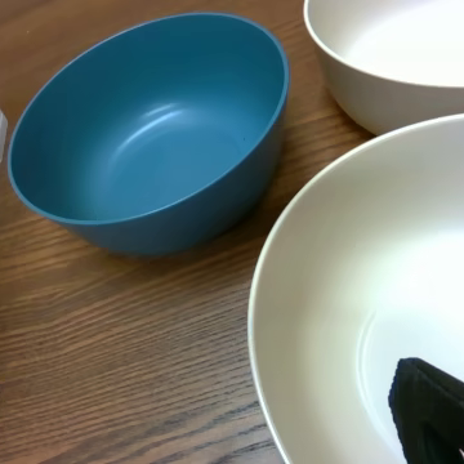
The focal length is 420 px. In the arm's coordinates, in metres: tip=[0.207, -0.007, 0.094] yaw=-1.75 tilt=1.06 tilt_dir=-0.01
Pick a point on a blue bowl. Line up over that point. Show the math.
Blue bowl: at (146, 143)
Going straight down, the gripper lands at: (258, 447)
Gap right in the picture ≈ -0.064 m
Gap up in the picture ≈ 0.198 m
Picture right, in the arm's axes = (cos(yaw), sin(yaw)) = (cos(-1.75), sin(-1.75)) = (-0.178, -0.984)
Picture up, in the arm's axes = (-sin(yaw), cos(yaw)) = (0.984, -0.178)
Move = gap right × picture right + gap up × picture up = -0.064 × (-0.178, -0.984) + 0.198 × (0.984, -0.178) = (0.206, 0.028) m
Target = tip + move = (0.207, -0.007) + (0.206, 0.028) = (0.413, 0.021) m
Distance to move = √(0.206² + 0.028²) = 0.208 m
Lined up to begin with (within 0.02 m)? 0.208 ≥ 0.02, so no
